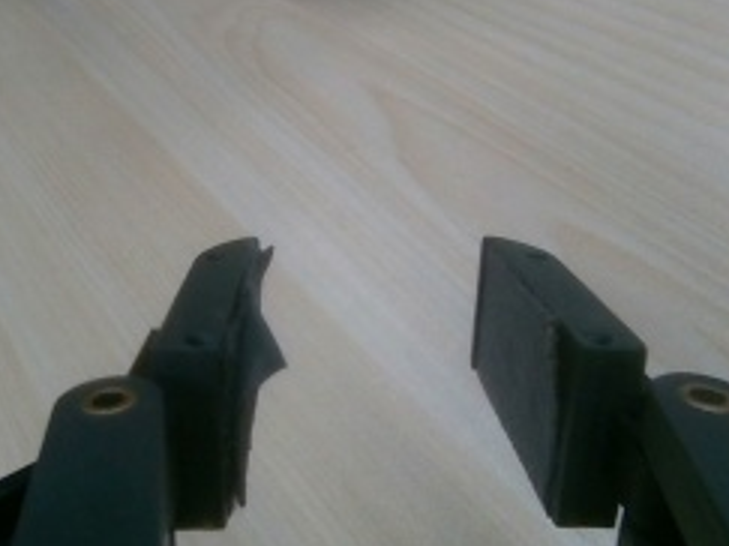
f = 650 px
Estimate the camera's range to the spot at pixel (439, 184). Answer in a sentence.
Answer: The distance between the camera and the spot at pixel (439, 184) comes out to 20.4cm.
Let me know the depth of the spot at pixel (688, 112). Answer in a sentence.
Answer: Measured from the camera, the spot at pixel (688, 112) is 20.2cm away.
Estimate depth: the spot at pixel (697, 277). Answer in a sentence.
Answer: The camera sees the spot at pixel (697, 277) at a depth of 17.4cm.
Let me check the distance from the spot at pixel (547, 301) to the spot at pixel (310, 67). Answer in a sentence.
Answer: The spot at pixel (547, 301) and the spot at pixel (310, 67) sit about 18.7cm from each other.
From the camera, how far is the spot at pixel (352, 163)? Answer in a sentence.
Answer: The spot at pixel (352, 163) sits 21.5cm from the camera.
